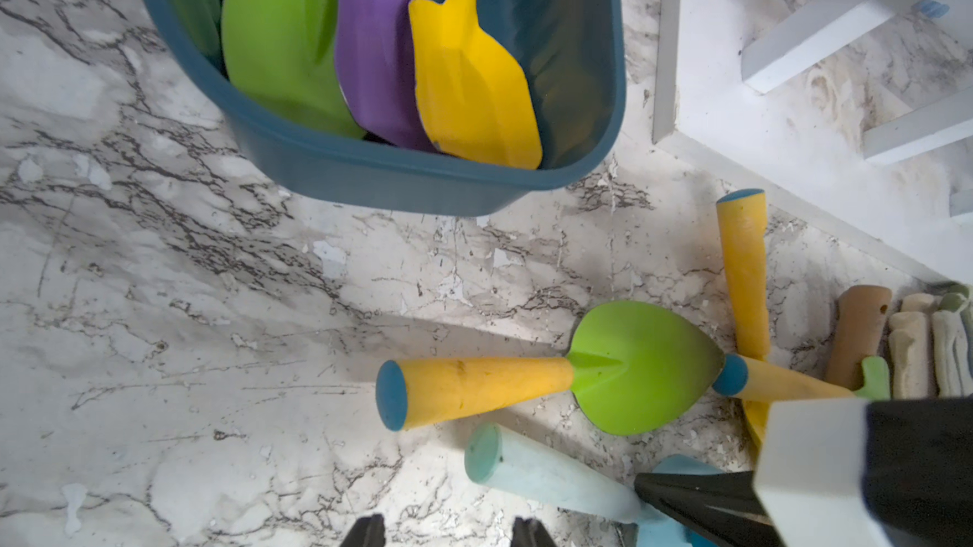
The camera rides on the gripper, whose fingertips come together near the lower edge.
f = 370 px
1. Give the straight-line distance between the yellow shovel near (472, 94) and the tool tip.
Roughly 17.5 cm
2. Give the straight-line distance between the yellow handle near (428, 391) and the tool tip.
Roughly 5.3 cm
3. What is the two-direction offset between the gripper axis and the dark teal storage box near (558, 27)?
Right by 5.6 cm; up by 12.9 cm
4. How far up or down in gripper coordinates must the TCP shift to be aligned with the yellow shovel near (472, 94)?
Up by 10.0 cm
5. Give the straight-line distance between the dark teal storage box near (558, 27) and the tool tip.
Roughly 21.8 cm
